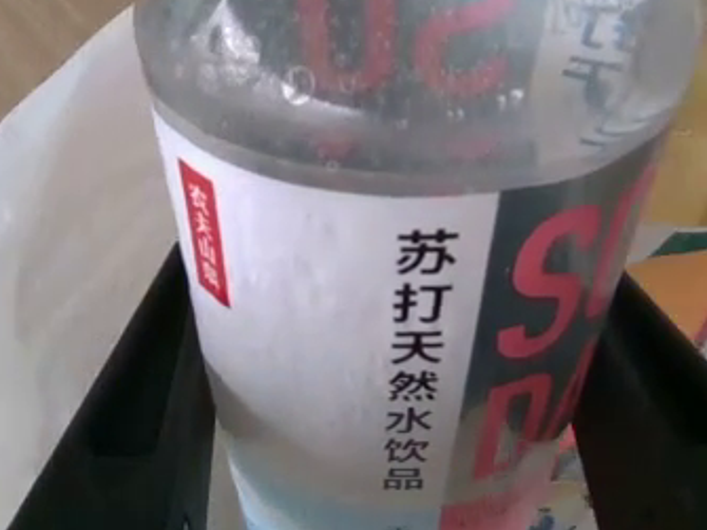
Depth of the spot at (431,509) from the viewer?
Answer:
3.7 inches
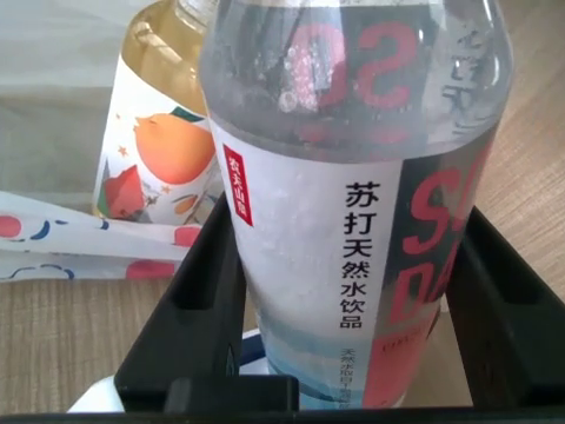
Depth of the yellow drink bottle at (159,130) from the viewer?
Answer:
7.5 inches
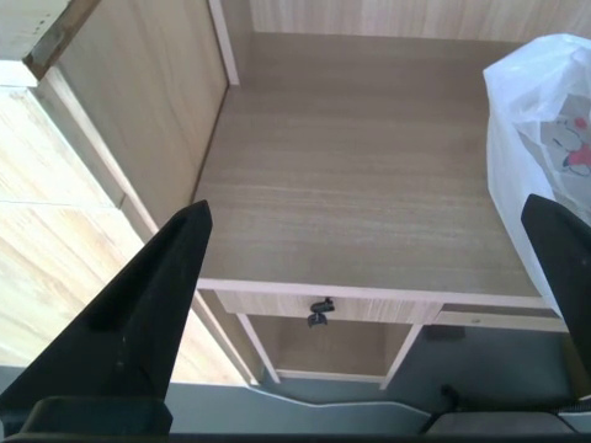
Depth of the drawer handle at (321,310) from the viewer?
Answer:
19.2 inches
